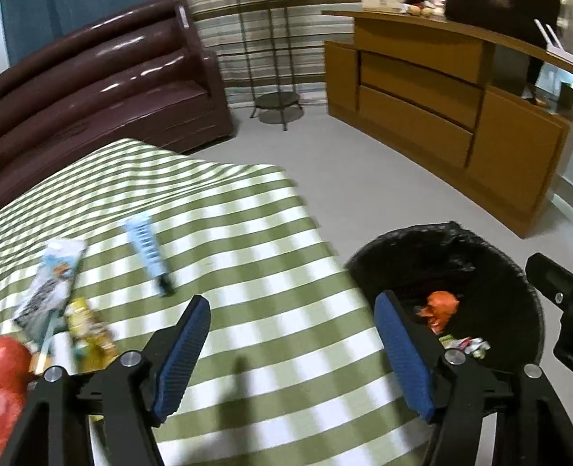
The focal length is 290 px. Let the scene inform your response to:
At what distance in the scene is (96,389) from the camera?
0.061m

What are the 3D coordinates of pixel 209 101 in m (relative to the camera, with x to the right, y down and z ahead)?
(-0.420, -0.713, 1.432)

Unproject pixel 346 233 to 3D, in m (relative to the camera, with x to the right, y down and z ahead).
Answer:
(0.210, 0.004, 1.007)

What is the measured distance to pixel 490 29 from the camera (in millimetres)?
847

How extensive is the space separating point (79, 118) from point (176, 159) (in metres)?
1.651

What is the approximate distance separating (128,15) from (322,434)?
7.244ft

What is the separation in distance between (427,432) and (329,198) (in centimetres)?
108.3

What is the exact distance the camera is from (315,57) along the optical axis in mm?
1622

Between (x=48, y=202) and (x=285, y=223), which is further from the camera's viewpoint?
(x=48, y=202)

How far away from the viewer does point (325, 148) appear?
1440 millimetres

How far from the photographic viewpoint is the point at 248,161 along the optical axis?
1431 millimetres

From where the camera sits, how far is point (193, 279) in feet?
0.608

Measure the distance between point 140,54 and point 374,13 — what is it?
4.889 ft

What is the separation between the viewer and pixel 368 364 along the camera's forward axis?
0.136 m

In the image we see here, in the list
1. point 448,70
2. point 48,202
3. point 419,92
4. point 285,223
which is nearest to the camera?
point 285,223

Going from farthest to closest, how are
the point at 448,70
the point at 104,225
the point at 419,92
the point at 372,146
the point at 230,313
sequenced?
the point at 372,146 > the point at 419,92 > the point at 448,70 > the point at 104,225 > the point at 230,313

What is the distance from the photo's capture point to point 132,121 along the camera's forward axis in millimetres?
1266

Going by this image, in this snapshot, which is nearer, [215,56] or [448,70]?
[448,70]

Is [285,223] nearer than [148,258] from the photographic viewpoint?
No

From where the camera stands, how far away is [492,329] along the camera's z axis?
26.1 centimetres

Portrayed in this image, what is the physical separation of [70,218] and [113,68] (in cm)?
180.3

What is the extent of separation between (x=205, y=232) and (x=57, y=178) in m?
0.397

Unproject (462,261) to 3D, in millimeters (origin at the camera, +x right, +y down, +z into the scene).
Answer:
(207, 34, 299)
